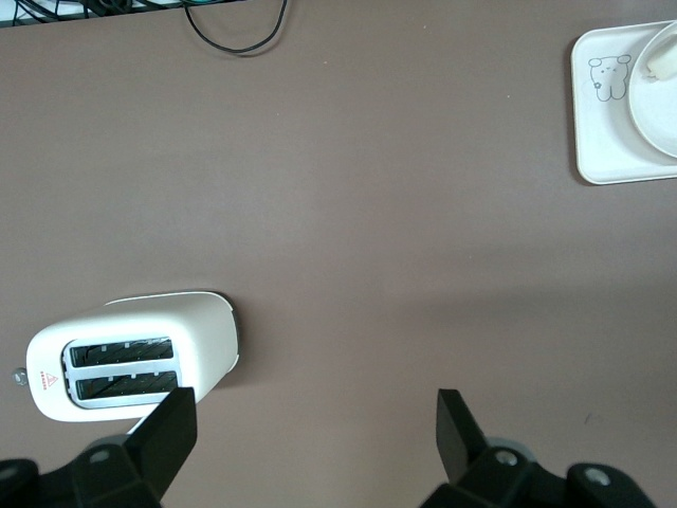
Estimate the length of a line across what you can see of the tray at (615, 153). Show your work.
Physical size ≈ 22.2 cm
Opposite edges: (621, 27), (626, 181)
Apparent size = sqrt((626 - 621)^2 + (181 - 27)^2) = 154 px
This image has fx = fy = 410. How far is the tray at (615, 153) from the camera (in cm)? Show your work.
Distance from the camera = focal length * physical size / apparent size = 410 * 22.2 / 154 = 59.1 cm
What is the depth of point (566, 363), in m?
0.634
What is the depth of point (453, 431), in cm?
12.5
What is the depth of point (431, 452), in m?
0.653
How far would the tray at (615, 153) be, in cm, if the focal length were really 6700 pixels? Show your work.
Distance from the camera = focal length * physical size / apparent size = 6700 * 22.2 / 154 = 965.8 cm
